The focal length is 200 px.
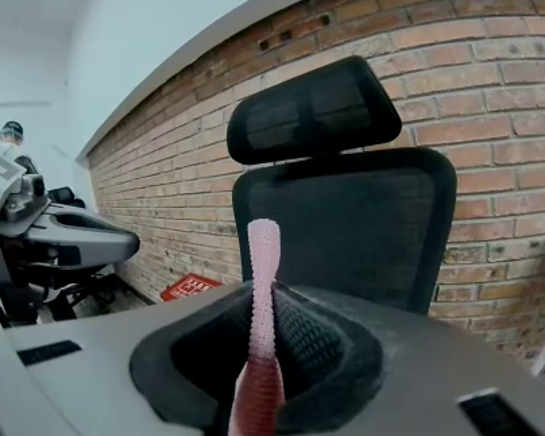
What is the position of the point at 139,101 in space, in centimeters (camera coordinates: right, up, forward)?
(-68.4, 56.9, 81.2)

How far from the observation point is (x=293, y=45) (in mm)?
454

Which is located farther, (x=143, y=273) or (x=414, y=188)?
(x=143, y=273)

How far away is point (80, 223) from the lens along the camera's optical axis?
0.621ft

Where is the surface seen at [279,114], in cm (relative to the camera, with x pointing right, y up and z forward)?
(1.7, 21.7, 39.1)

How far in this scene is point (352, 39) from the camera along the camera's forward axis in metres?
0.38

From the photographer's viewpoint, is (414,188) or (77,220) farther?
(414,188)

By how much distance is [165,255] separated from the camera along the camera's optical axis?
45.88 inches

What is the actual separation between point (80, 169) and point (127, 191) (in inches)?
47.99

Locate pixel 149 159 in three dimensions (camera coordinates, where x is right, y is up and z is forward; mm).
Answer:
(-681, 300, 980)

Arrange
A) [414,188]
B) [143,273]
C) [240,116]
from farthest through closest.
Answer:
[143,273], [240,116], [414,188]

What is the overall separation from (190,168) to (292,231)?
559 mm

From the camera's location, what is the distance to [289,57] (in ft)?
1.55

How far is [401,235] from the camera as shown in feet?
1.20

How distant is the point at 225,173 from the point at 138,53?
669 millimetres

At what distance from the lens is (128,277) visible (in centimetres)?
178.2

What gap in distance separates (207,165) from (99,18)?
1.51 m

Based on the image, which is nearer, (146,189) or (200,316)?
(200,316)

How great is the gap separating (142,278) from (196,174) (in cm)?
128.0

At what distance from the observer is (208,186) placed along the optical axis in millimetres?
792

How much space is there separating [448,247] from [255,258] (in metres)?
0.57

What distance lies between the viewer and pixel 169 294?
0.88 meters

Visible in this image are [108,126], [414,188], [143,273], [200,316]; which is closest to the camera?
[200,316]
